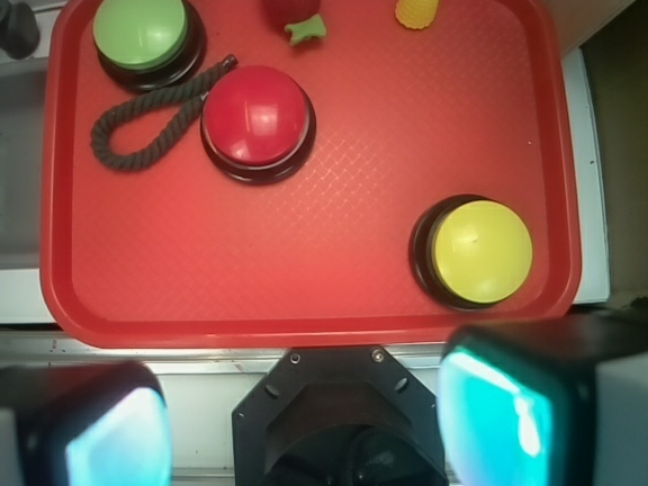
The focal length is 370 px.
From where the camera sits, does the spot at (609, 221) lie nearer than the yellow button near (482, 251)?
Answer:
nope
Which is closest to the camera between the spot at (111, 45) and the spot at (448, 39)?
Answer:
The spot at (111, 45) is closest.
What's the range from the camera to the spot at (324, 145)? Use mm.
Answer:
Close to 293 millimeters.
